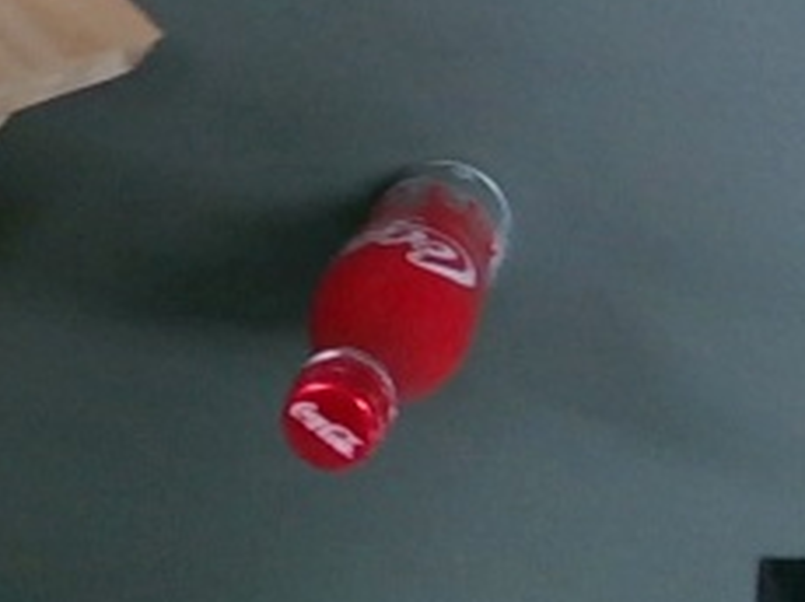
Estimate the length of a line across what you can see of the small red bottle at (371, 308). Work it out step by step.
True size ≈ 5.1 cm
Edges: (319, 288), (469, 345)
Size in pixels = sqrt((469 - 319)^2 + (345 - 288)^2) = 160 px
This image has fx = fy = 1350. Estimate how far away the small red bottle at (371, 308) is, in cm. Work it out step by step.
Distance from the camera = focal length * true size / size in pixels = 1350 * 5.1 / 160 = 43.0 cm
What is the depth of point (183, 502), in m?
0.592
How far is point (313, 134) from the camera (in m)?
0.545
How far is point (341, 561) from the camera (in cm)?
58.7
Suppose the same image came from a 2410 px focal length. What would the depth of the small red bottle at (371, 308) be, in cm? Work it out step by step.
Distance from the camera = focal length * true size / size in pixels = 2410 * 5.1 / 160 = 76.8 cm
